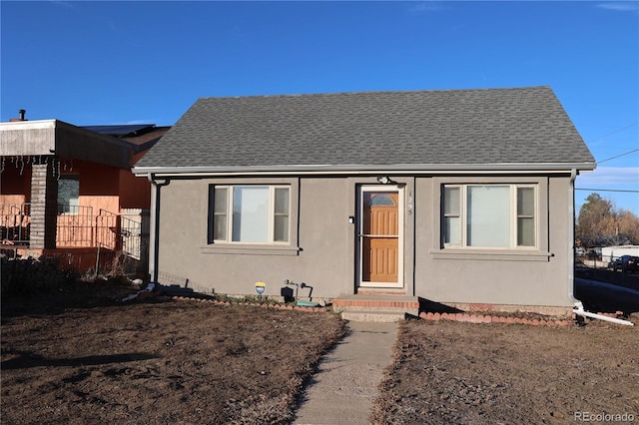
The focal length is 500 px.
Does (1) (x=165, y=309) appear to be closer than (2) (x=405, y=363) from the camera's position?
No

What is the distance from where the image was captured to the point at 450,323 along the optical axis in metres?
8.49

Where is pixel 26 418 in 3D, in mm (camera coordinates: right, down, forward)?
(-2370, 1668, 4074)

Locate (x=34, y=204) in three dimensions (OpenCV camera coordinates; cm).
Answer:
(-681, -20, 1204)

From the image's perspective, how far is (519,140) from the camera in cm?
990

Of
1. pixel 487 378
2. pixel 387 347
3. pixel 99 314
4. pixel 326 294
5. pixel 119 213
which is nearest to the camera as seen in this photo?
pixel 487 378

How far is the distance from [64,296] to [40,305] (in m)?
0.96

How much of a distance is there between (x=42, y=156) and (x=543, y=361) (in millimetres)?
11501

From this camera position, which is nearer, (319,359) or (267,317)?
(319,359)

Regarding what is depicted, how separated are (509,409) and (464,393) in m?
0.50

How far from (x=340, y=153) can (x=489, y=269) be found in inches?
144

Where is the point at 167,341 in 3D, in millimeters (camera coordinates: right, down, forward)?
(-2042, 1734, 6754)

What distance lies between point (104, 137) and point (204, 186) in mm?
4729

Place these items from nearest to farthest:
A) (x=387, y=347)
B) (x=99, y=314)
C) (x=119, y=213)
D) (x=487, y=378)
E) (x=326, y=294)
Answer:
1. (x=487, y=378)
2. (x=387, y=347)
3. (x=99, y=314)
4. (x=326, y=294)
5. (x=119, y=213)

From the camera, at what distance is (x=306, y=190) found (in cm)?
1019

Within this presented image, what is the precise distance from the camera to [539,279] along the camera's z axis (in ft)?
30.3

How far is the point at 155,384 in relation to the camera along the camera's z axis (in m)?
4.97

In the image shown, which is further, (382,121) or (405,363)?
(382,121)

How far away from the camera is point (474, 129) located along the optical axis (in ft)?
34.6

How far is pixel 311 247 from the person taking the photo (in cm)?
1012

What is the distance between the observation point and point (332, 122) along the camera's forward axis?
464 inches

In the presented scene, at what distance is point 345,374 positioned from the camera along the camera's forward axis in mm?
5617

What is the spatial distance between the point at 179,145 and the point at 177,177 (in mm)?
994
